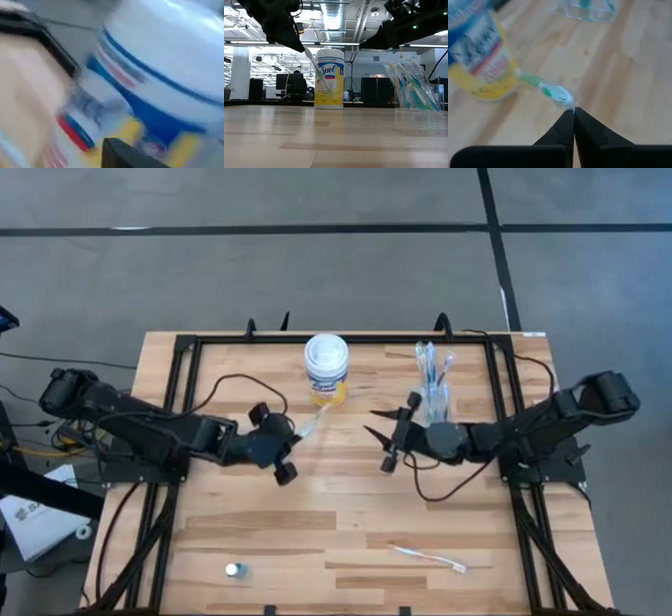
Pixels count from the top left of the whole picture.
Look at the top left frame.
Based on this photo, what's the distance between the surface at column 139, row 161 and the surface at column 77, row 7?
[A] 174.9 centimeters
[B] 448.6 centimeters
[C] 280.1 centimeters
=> B
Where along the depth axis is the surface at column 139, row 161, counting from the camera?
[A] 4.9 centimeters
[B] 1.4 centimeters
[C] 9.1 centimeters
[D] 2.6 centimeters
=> C
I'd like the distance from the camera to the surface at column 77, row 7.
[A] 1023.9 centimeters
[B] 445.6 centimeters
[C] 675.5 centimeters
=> B
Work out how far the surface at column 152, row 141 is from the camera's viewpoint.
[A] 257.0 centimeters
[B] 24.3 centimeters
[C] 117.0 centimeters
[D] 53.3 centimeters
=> B
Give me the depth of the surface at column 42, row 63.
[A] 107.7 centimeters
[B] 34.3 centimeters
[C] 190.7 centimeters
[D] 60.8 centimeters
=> D
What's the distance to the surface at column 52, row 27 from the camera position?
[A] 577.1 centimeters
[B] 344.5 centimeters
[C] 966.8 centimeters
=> B
